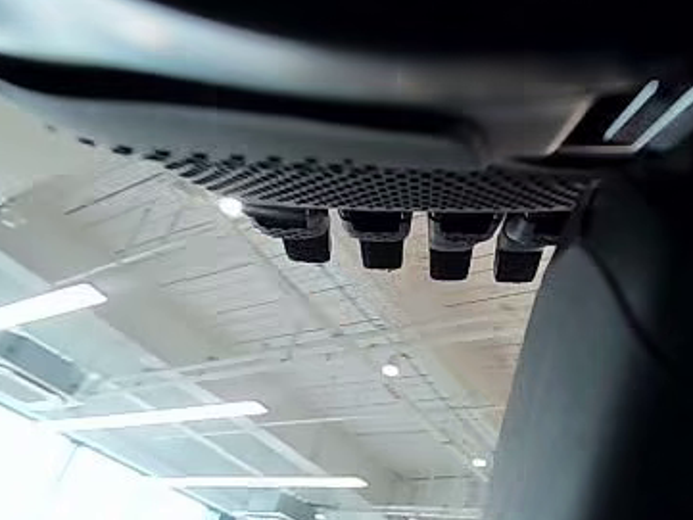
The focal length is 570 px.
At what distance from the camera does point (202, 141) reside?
0.216ft

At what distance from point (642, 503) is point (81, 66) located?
0.206 feet

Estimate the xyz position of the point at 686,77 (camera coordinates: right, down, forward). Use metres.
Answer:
(0.028, -0.015, 0.047)

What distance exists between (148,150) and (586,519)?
6.0cm

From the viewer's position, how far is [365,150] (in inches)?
2.52

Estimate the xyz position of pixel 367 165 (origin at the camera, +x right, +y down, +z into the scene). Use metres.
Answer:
(0.003, -0.011, 0.068)

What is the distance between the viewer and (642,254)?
0.161ft

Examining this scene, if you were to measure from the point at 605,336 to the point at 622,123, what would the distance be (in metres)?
0.02

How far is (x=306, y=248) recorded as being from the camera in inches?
4.74

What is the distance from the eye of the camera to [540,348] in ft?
0.20

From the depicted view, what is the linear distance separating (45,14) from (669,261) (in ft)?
0.19

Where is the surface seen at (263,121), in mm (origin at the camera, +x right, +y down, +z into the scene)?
(-8, -14, 62)

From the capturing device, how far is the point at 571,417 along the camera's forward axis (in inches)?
2.02

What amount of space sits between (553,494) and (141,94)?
0.182 feet

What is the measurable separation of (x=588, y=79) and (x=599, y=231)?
0.01m

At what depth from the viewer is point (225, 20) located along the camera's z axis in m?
0.05

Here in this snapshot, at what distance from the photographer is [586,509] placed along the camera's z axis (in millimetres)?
47

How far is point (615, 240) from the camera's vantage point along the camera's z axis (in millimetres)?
53
